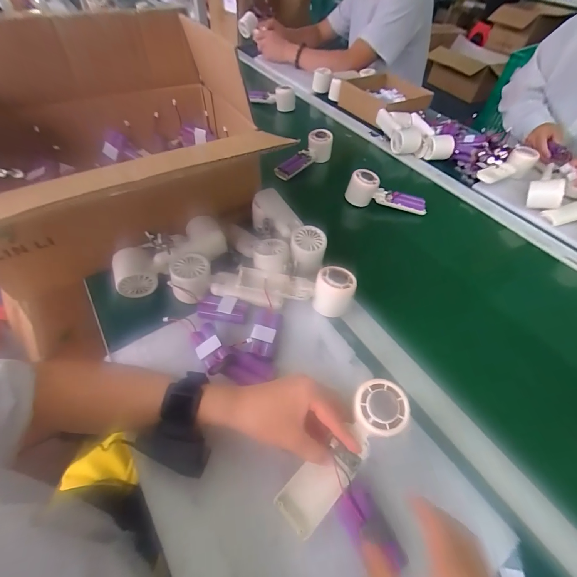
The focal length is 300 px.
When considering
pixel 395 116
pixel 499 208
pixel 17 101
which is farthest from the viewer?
pixel 395 116

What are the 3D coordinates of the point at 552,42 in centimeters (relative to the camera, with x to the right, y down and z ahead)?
(72.0, -67.1, 82.0)

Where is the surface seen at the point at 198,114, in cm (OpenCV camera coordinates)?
(-17.5, -33.7, 58.2)

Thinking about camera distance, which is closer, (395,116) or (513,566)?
(513,566)

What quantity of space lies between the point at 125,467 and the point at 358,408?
0.395m

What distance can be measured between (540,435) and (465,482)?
51.6cm

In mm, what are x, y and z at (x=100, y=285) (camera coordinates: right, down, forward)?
(-297, -5, 472)

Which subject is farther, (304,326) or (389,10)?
(389,10)

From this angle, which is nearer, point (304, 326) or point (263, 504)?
point (263, 504)

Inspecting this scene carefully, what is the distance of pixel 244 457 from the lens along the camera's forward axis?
0.311 metres

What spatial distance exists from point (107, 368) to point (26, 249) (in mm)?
203

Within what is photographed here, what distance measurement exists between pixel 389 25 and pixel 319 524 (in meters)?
1.343

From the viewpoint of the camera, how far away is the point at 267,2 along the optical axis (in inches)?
55.28

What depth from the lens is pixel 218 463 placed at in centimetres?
30.6

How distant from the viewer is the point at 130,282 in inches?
16.57

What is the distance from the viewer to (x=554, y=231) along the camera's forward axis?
592 millimetres

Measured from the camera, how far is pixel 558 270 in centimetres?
62.1

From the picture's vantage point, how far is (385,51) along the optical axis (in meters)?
1.061

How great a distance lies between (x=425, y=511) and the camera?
237 mm

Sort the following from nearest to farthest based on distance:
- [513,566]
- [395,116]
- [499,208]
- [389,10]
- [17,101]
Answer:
[513,566] → [17,101] → [499,208] → [395,116] → [389,10]

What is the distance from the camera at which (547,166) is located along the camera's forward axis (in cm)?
67.7

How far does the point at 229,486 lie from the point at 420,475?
0.681ft

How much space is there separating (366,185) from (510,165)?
0.359 m
